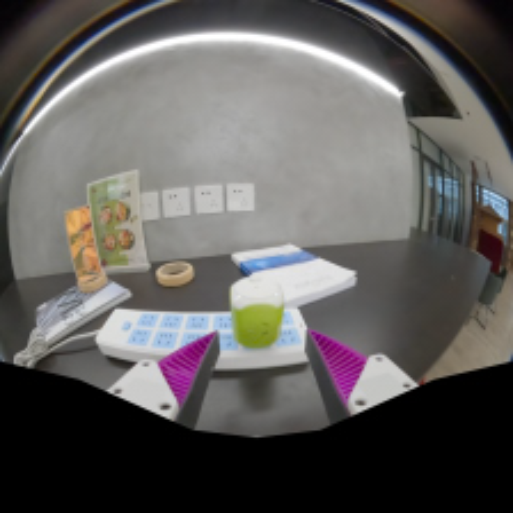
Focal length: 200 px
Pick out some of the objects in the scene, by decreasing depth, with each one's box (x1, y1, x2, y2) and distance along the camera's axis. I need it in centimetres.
white wall socket: [227, 183, 254, 211]; 61.8 cm
white wall socket: [195, 186, 224, 213]; 59.4 cm
white book: [231, 245, 300, 266]; 59.4 cm
white wall socket: [163, 188, 190, 218]; 57.3 cm
white wall socket: [140, 192, 160, 222]; 55.5 cm
tape roll: [156, 261, 195, 286]; 52.7 cm
blue and white book: [231, 245, 357, 307]; 45.3 cm
white power strip: [96, 309, 307, 371]; 23.3 cm
green and white cup: [229, 273, 284, 348]; 20.1 cm

